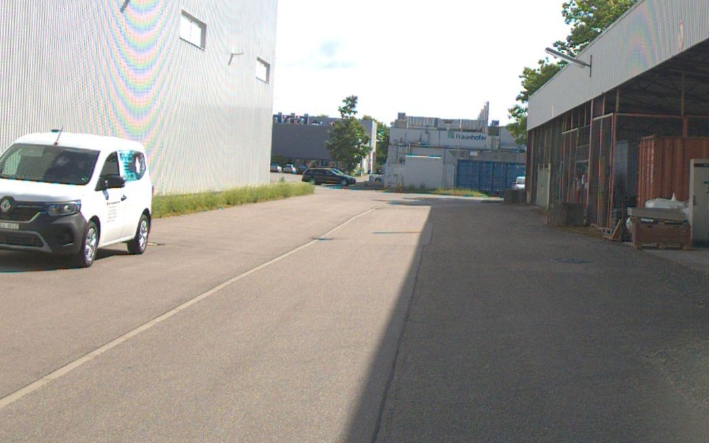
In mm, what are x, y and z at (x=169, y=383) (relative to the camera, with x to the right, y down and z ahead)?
(-1347, 1124, 8166)

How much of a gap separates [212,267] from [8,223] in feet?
11.0

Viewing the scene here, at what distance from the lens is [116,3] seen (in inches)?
1265

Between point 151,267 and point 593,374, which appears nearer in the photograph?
point 593,374

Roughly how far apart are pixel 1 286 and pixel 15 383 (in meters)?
5.33

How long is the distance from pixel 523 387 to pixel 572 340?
2558mm

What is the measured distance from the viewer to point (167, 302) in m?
12.8

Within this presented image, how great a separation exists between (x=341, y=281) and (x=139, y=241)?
14.2ft

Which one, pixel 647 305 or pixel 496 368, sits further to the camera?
pixel 647 305

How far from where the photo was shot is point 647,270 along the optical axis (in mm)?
18257

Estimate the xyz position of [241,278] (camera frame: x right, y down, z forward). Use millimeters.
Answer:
(-1609, 769, 15858)

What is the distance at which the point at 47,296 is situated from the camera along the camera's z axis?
495 inches

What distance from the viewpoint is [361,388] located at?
7.85 metres

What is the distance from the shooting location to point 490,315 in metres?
12.0

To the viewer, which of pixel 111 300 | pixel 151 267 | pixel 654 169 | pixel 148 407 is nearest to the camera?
pixel 148 407

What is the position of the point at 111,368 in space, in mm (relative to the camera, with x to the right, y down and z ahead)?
(-1907, 1102, 8846)

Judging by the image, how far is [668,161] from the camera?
91.0 feet

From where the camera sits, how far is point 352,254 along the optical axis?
20.6 metres

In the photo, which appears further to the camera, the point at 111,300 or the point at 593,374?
the point at 111,300

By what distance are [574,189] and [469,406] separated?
34.2m

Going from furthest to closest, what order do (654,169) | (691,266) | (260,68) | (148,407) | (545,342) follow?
(260,68) → (654,169) → (691,266) → (545,342) → (148,407)

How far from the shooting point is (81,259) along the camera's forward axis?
50.7ft

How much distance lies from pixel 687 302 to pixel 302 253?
8849 millimetres
